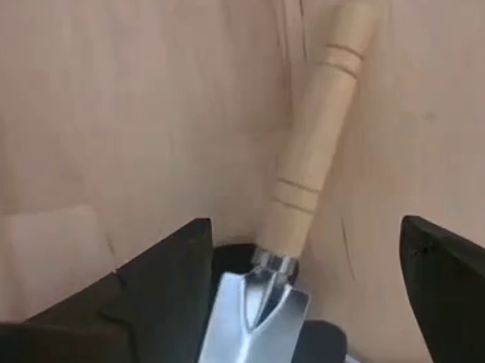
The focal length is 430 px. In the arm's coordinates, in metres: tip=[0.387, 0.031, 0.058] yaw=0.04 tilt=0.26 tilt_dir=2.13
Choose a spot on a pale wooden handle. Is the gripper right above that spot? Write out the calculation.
Pale wooden handle: at (320, 117)
Spot straight below the gripper: (314, 198)
Error right in the picture ≈ 0.001 m
Error up in the picture ≈ 0.028 m
Picture right, in the arm's axes = (cos(yaw), sin(yaw)) = (cos(0.04), sin(0.04)) = (0.999, 0.040)
Picture up, in the arm's axes = (-sin(yaw), cos(yaw)) = (-0.040, 0.999)
Move = error right × picture right + error up × picture up = 0.001 × (0.999, 0.040) + 0.028 × (-0.040, 0.999) = (0.000, 0.028) m
Target = tip + move = (0.387, 0.031) + (0.000, 0.028) = (0.387, 0.059) m
Distance to move = √(0.000² + 0.028²) = 0.028 m
Lined up (within 0.02 m)? 0.028 ≥ 0.02, so no
